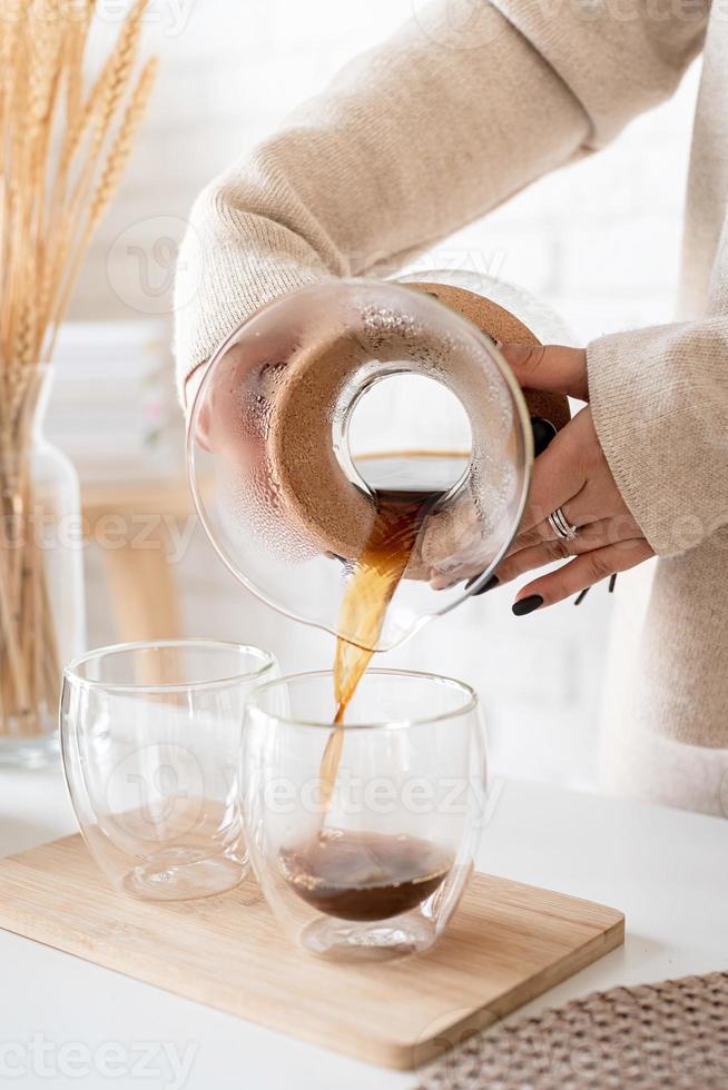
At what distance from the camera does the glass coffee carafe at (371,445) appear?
75.9 centimeters or so.
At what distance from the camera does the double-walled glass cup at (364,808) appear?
66.6 centimeters or so.
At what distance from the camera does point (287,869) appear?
68.6 centimeters or so.
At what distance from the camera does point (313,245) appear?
87.0 centimeters or so.
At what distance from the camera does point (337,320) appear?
69.9 centimeters or so.
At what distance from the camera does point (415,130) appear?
91.3 centimeters or so.
